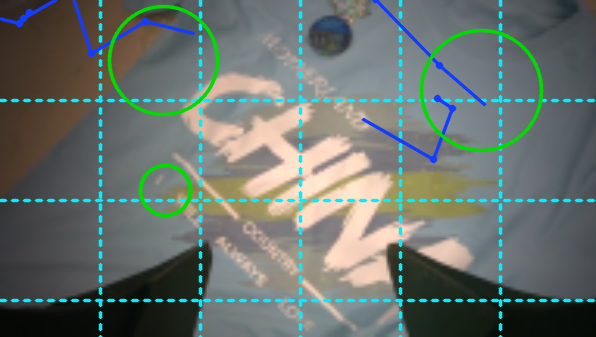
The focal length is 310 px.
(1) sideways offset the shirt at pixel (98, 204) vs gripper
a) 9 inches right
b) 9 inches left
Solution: b
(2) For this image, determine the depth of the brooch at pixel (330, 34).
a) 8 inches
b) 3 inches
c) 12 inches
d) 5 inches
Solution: c
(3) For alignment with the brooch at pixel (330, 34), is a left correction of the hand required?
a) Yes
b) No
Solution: b
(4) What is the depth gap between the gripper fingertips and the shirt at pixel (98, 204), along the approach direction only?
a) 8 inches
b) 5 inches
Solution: b
